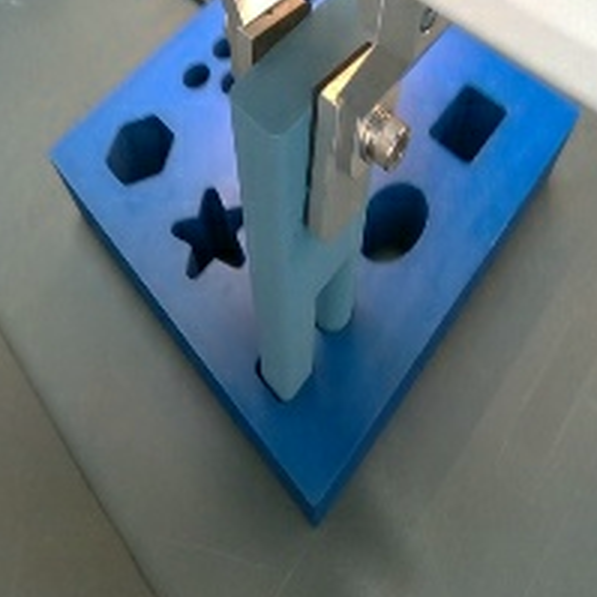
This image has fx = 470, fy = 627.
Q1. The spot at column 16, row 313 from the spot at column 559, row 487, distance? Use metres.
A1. 0.336 metres

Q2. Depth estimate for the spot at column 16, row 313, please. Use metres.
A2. 0.303 metres

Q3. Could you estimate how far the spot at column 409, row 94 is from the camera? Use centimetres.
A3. 29.0 centimetres

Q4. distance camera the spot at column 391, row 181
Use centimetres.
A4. 26.9 centimetres

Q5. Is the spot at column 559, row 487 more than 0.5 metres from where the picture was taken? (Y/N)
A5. N

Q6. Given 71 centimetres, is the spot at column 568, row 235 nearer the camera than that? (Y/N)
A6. Y

